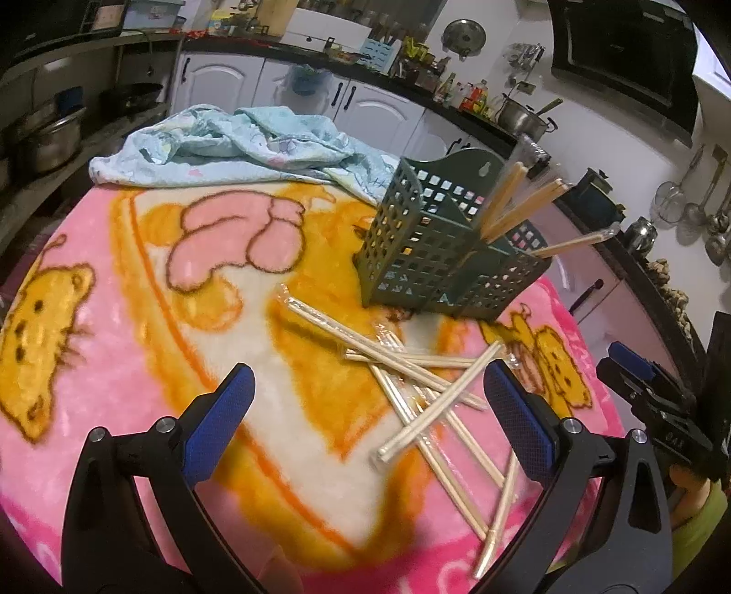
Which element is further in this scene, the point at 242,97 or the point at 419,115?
the point at 419,115

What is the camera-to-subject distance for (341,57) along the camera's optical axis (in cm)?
116.7

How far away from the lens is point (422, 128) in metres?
1.227

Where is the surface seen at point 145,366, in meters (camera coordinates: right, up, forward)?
(-0.147, -0.050, 0.141)

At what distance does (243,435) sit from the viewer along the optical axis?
0.144m

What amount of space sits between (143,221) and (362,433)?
0.938ft

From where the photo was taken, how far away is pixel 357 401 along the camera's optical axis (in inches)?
7.54

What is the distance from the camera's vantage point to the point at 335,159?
39.8cm

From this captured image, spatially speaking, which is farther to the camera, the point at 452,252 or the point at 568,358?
the point at 568,358

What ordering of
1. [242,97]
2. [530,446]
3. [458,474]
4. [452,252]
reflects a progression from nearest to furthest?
[530,446] → [458,474] → [452,252] → [242,97]

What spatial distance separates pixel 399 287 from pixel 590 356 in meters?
0.423

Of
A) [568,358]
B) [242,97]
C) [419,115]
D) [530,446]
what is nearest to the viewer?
[530,446]

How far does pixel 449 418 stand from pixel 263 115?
1.689ft

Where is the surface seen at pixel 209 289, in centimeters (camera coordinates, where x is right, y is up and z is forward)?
(-12.7, 0.1, 20.4)

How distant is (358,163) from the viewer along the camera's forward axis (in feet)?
1.440

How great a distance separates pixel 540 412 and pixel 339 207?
13.34 inches

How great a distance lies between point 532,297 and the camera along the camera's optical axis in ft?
1.348

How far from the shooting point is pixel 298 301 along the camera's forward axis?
0.201 metres

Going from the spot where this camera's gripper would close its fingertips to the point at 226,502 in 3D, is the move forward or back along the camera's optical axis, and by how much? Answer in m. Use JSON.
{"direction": "back", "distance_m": 0.020}

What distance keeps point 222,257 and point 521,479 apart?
34.1 cm

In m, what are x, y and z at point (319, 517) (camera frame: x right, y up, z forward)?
(-0.027, -0.134, 0.125)

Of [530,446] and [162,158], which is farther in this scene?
[162,158]

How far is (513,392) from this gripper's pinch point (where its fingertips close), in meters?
0.069

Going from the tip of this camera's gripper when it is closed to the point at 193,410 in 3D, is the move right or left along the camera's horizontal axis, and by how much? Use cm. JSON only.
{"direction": "left", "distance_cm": 5.5}

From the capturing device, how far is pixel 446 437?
0.194 m

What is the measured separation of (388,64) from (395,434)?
195.0 centimetres

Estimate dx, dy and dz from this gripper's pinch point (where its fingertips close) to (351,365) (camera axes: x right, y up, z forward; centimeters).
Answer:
(-1.0, -2.3, 8.0)
